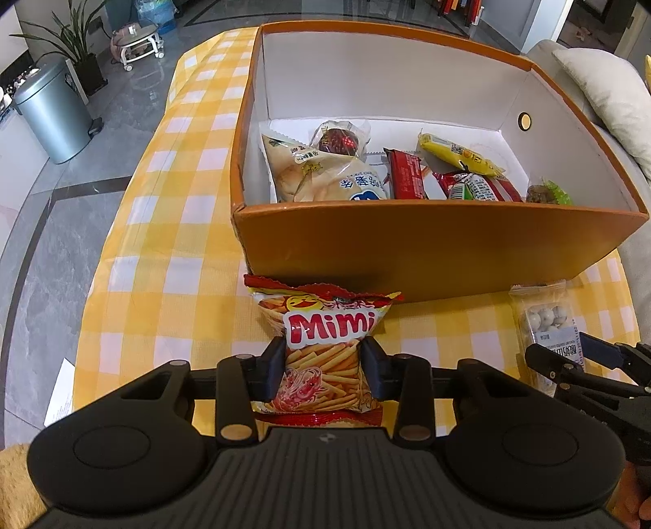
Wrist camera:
what's the real distance the orange box at (x=427, y=248) to pixel (x=165, y=405)
Measure in mm.
123 millimetres
